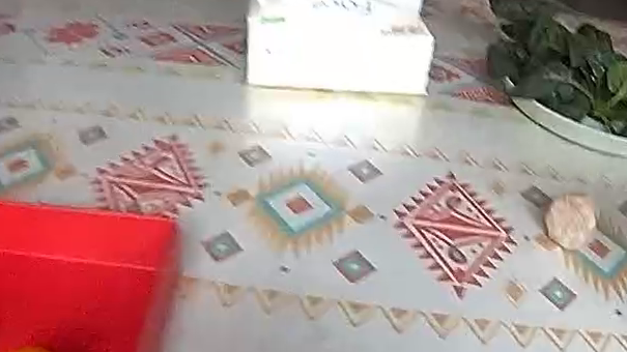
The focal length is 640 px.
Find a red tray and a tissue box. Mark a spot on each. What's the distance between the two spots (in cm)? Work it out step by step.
Red tray: pixel (80, 284), depth: about 30.0 cm
Tissue box: pixel (357, 46), depth: about 45.3 cm
Difference across the image: about 21.5 cm
Depth difference = 45.3 - 30.0 = 15.3 cm
Straight-line distance = sqrt(difference across the image^2 + depth difference^2) = sqrt(21.5^2 + 15.3^2) = 26.4 cm
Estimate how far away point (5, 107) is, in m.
0.431
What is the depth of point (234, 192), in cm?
37.2
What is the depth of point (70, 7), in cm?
58.8
